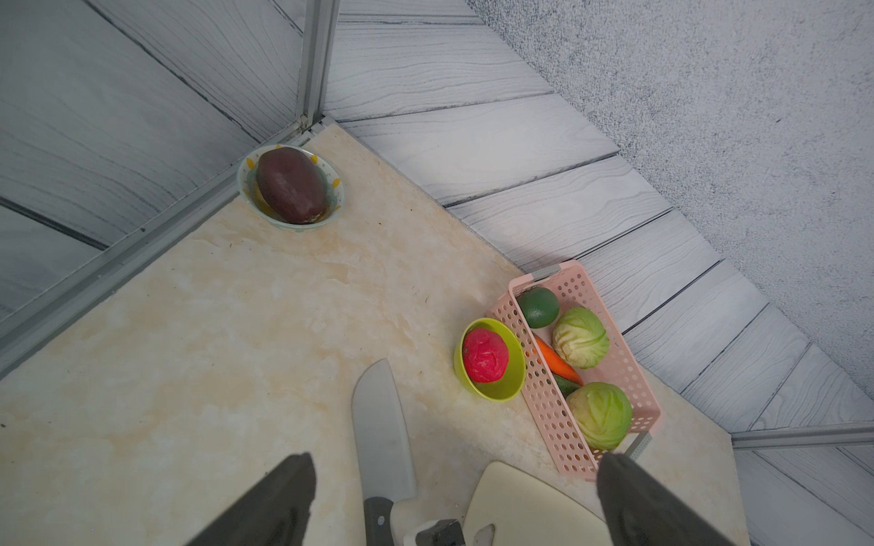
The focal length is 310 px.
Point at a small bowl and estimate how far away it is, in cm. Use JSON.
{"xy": [247, 183], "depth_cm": 36.3}
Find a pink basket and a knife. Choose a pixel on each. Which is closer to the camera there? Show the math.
Pink basket: pixel (560, 429), depth ≈ 43.3 cm
Knife: pixel (387, 469), depth ≈ 35.1 cm
Comparison: 35.1 < 43.3
Answer: knife
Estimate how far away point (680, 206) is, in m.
0.467
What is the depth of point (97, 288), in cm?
31.0
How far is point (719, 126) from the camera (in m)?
0.387
